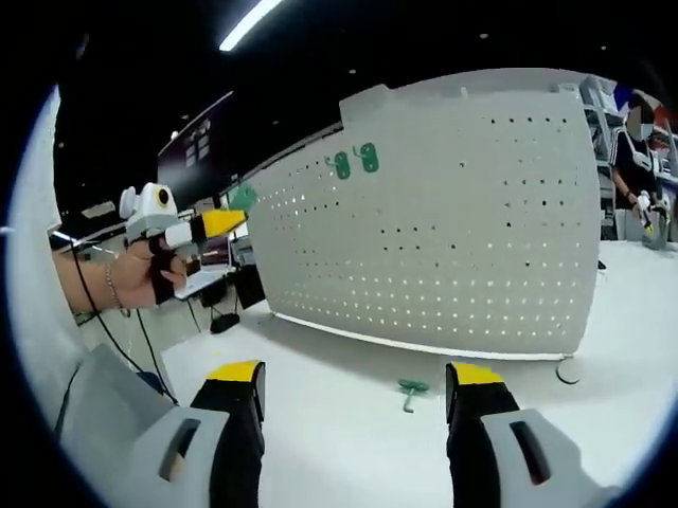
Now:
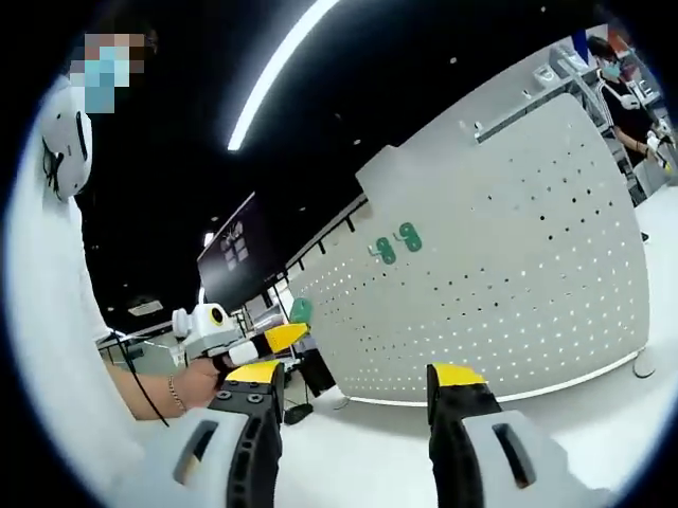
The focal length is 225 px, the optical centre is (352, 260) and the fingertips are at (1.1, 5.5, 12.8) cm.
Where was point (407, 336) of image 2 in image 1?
[344, 268]
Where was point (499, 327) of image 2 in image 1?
[434, 287]
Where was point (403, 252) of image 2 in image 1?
[358, 170]
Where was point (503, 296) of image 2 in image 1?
[445, 260]
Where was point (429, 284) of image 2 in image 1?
[377, 222]
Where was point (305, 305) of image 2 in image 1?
[249, 192]
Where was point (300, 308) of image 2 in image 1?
[243, 195]
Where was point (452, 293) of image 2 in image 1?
[398, 240]
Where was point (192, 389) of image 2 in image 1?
[126, 276]
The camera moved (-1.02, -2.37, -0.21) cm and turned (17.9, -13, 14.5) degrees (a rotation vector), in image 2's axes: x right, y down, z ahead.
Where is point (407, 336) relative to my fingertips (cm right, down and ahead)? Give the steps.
Same point in image 1: (344, 268)
Lens distortion: too large to triangulate
Estimated depth ≈ 36.6 cm
Right of the camera ≈ 9.6 cm
Down from the camera ≈ 13.1 cm
Offset = (right, down, depth) − fingertips = (9.6, 13.1, 36.6) − (1.1, 5.5, 12.8) = (8.5, 7.6, 23.8) cm
Between the fingers? no
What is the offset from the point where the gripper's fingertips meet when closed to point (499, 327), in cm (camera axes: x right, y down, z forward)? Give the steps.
Same point in image 1: (434, 287)
Lens distortion: too large to triangulate
Estimated depth ≈ 25.3 cm
Right of the camera ≈ 20.4 cm
Down from the camera ≈ 9.3 cm
Offset = (right, down, depth) − fingertips = (20.4, 9.3, 25.3) − (1.1, 5.5, 12.8) = (19.3, 3.8, 12.5) cm
Between the fingers? no
